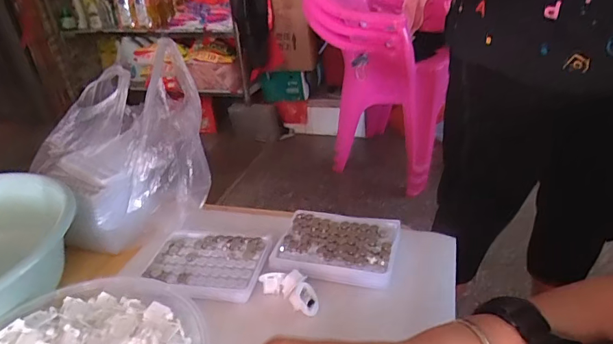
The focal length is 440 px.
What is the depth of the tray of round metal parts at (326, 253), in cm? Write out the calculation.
Edges: (278, 240), (394, 257)
Physical size ≈ 13.2 cm
Size in the image = sqrt((394 - 278)^2 + (257 - 240)^2) = 117 px
Distance = focal length * physical size / size in the image = 440 * 13.2 / 117 = 49.6 cm
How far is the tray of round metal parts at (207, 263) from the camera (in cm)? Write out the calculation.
Edges: (147, 266), (261, 272)
Physical size ≈ 12.7 cm
Size in the image = sqrt((261 - 147)^2 + (272 - 266)^2) = 114 px
Distance = focal length * physical size / size in the image = 440 * 12.7 / 114 = 49.0 cm
